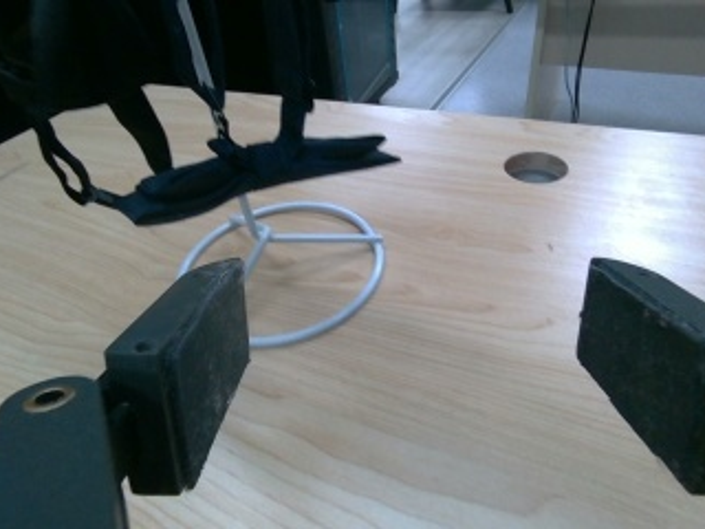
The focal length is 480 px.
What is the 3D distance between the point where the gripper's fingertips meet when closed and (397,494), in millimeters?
128

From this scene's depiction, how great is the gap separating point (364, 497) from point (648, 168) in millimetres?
321

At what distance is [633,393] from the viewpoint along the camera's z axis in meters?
0.08

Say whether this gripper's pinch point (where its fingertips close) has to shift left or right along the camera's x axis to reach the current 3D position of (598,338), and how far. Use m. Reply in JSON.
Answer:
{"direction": "right", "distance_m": 0.034}

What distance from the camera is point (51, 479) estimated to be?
51mm

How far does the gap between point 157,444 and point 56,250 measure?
361 mm

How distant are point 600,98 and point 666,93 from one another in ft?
0.76

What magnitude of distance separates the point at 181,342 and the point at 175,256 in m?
0.29

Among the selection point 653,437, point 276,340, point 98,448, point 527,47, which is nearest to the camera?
point 98,448

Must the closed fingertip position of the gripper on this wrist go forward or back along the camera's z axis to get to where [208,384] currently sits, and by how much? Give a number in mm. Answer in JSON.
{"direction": "back", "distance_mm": 31}

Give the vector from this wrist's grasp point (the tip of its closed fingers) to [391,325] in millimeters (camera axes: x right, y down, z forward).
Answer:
(8, 28, 160)

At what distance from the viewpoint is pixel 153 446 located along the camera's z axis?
70 millimetres

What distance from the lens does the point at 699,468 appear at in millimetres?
67

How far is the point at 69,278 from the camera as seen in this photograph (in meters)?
0.34

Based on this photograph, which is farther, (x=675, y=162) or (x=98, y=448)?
(x=675, y=162)

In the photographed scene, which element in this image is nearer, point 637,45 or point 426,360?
point 426,360

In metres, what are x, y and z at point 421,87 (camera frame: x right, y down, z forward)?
(0.306, -0.775, 2.077)

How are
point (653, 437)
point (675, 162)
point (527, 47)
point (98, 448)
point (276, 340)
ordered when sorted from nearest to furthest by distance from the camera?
point (98, 448)
point (653, 437)
point (276, 340)
point (675, 162)
point (527, 47)

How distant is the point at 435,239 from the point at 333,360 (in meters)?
0.12

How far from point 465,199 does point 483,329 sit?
0.417 feet

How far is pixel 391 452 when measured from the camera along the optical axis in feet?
0.71

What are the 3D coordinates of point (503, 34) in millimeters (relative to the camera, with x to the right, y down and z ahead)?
(795, -1210, 2467)

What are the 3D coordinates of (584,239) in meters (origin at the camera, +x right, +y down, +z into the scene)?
(0.152, -0.017, 0.304)

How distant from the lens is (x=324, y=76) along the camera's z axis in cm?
151.0

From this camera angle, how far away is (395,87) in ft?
6.93

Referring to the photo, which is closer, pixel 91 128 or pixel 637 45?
pixel 91 128

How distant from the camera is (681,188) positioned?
332mm
